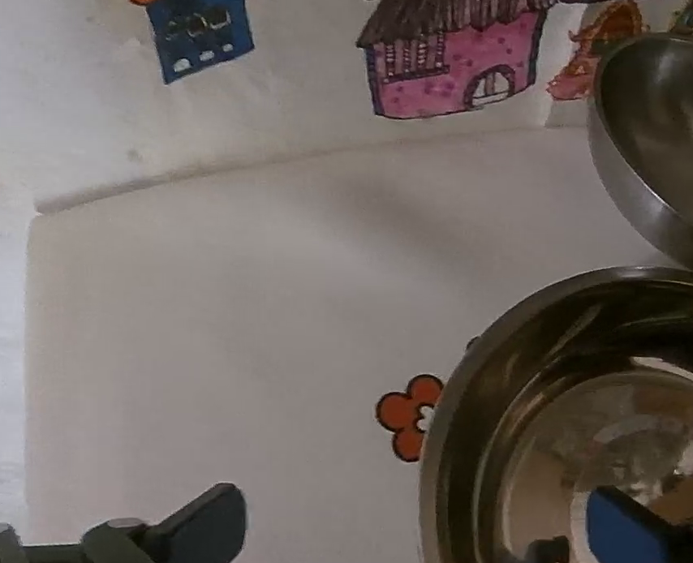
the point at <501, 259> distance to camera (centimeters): 23.6
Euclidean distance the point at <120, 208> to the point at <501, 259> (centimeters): 16.6
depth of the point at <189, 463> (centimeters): 19.8
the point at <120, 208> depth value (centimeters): 25.9
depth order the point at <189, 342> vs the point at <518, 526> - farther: point at <189, 342>
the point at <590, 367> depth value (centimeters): 19.5
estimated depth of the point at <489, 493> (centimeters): 17.7
